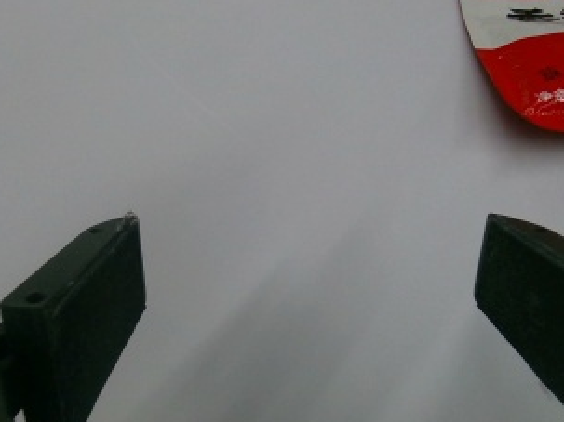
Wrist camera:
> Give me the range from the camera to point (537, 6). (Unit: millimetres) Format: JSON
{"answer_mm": 232}
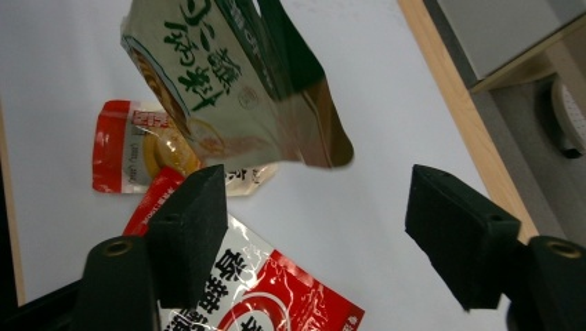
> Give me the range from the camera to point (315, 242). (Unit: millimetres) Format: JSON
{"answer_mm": 302}
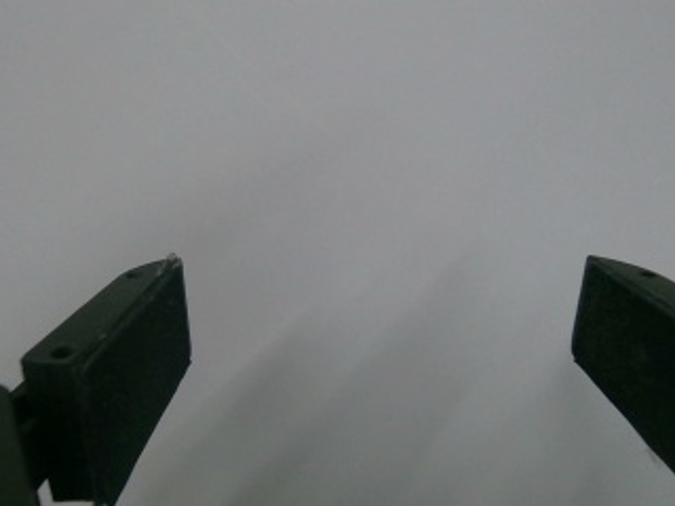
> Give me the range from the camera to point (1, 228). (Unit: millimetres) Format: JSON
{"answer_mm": 159}
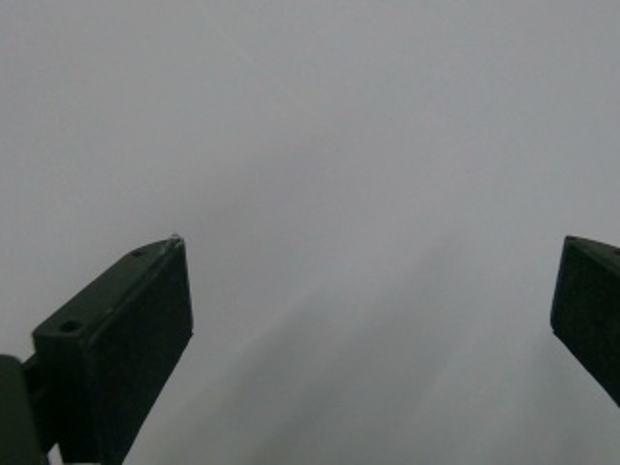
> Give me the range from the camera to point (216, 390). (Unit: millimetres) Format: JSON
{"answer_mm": 130}
